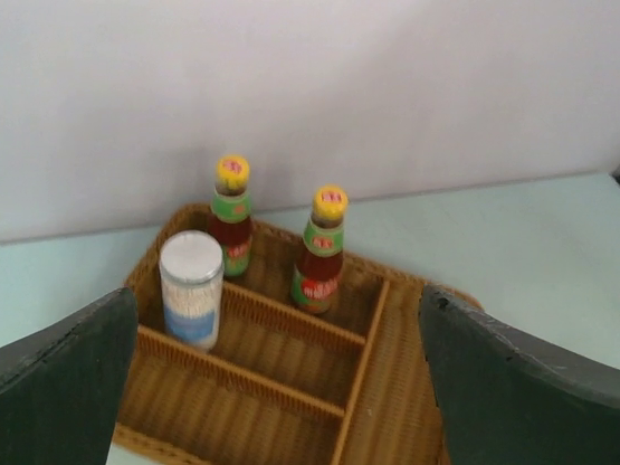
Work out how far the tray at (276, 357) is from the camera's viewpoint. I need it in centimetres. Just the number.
54.8
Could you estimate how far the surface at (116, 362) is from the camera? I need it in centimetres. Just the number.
12.6
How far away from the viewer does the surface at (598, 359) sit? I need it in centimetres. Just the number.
62.4
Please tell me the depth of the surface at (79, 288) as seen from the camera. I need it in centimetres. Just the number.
57.0
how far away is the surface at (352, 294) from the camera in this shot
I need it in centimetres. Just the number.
61.1
